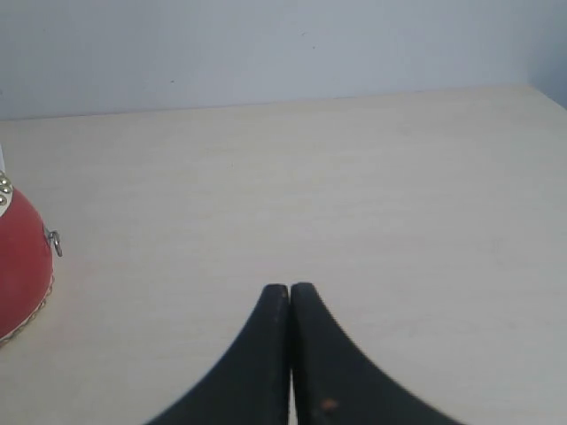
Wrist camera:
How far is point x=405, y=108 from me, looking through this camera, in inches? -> 24.3 in
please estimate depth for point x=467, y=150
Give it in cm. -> 51.7 cm
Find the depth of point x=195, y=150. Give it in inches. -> 21.4 in
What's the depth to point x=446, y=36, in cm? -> 61.2 cm
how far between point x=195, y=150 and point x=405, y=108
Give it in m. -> 0.299 m
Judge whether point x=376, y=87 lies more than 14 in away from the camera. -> yep
